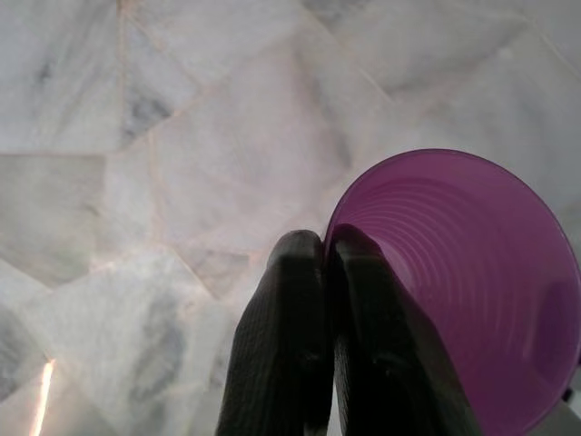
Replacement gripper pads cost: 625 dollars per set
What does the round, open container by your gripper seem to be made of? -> Plastic
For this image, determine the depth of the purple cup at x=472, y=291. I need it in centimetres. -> 12.2
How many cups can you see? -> There is one cup.
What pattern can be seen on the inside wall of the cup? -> Curved, ring-like ridges
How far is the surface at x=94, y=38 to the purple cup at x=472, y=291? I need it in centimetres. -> 80.7
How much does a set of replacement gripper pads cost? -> 625 dollars
